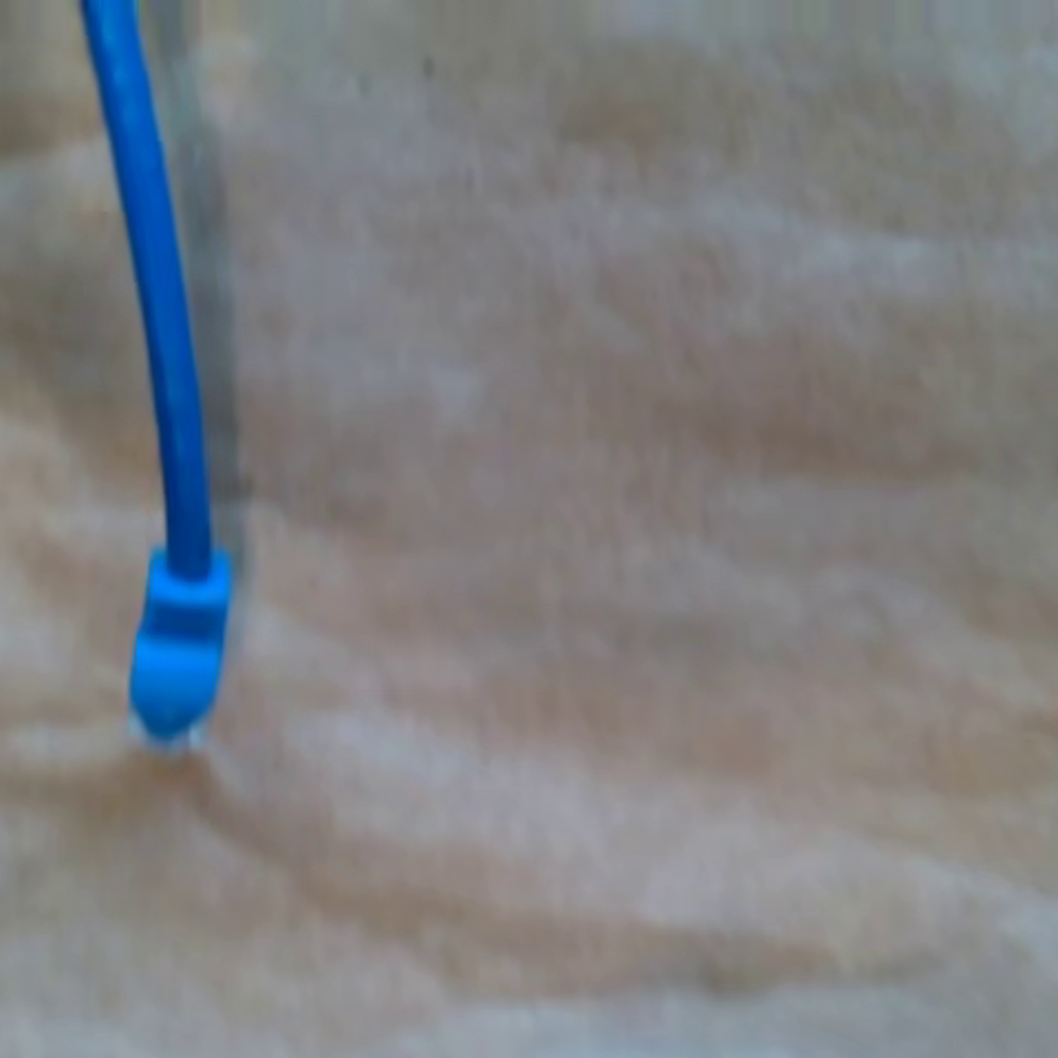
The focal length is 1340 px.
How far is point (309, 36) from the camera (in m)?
0.175
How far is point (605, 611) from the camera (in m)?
0.210
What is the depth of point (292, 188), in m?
0.184
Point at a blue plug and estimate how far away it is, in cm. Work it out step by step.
Pixel: (177, 655)
Opposite edges: (134, 642), (222, 654)
Span in the image = sqrt((222 - 134)^2 + (654 - 642)^2) = 89 px
Real span: about 1.3 cm
Depth = focal length * real span / span in the image = 1340 * 1.3 / 89 = 19.6 cm
